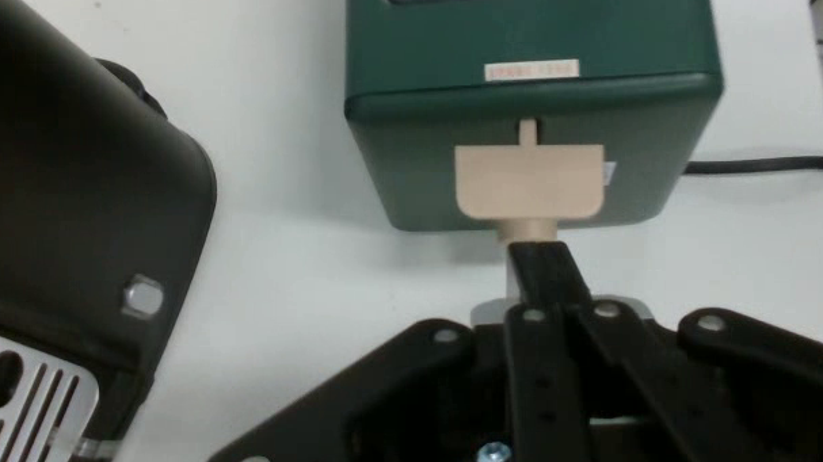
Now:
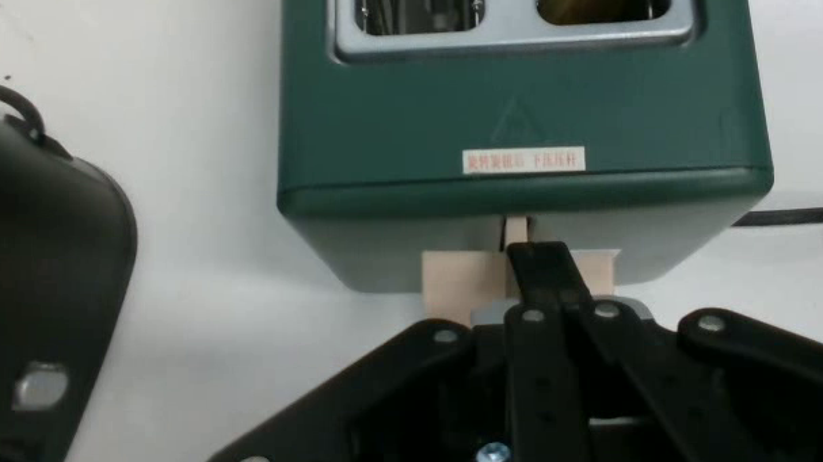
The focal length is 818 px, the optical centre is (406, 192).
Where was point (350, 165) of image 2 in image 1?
[400, 77]
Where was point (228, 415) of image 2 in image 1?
[292, 334]
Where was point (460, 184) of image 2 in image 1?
[483, 90]
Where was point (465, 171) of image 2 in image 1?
[487, 79]
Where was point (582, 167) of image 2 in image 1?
[576, 74]
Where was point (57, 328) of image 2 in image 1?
[156, 251]
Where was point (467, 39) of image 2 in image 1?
out of view
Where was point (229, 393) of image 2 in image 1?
[293, 316]
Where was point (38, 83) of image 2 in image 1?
[133, 68]
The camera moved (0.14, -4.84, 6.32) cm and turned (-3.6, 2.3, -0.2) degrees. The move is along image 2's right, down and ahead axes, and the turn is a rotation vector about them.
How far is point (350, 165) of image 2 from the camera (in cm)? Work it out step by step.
Match in image 1: (400, 77)
Lens distortion: small
With the camera's turn undone = (400, 77) rotated by (3.6, -2.3, 0.2) degrees = (367, 24)
Shift in y = 24 - 165 = -141 px
Pixels from centre = 24 - 192 = -168 px
Depth = (focal length · move down - pixels from centre · move ahead) / shift = (818 · (-4.84) - (-168) · 6.32) / (-141) = (-3959.12 - (-1061.76)) / (-141) = -2897.36 / (-141) = 20.5 cm
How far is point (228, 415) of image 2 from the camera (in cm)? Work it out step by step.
Match in image 1: (292, 334)
Lens distortion: small
With the camera's turn undone = (292, 334) rotated by (3.6, -2.3, 0.2) degrees = (259, 282)
Shift in y = 282 - 415 = -133 px
Pixels from centre = 282 - 192 = 90 px
Depth = (focal length · move down - pixels from centre · move ahead) / shift = (818 · (-4.84) - 90 · 6.32) / (-133) = (-3959.12 - 568.8) / (-133) = -4527.92 / (-133) = 34.0 cm
